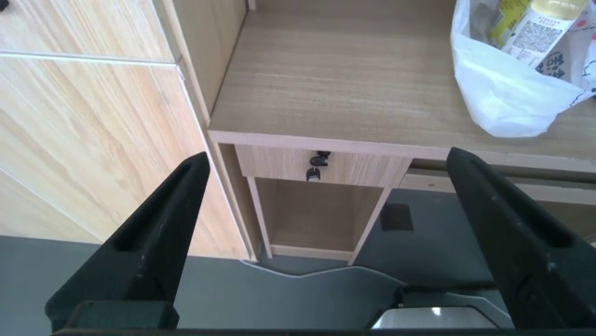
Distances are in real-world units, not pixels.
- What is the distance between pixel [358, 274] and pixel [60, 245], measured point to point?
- about 42.7 inches
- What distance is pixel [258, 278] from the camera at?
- about 41.4 inches
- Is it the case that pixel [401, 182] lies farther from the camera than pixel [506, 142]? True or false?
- true
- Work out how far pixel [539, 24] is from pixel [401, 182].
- about 11.8 inches
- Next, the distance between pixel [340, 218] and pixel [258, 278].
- about 13.7 inches
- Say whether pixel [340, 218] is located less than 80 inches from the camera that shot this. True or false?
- true
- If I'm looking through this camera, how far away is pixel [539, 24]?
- about 16.8 inches
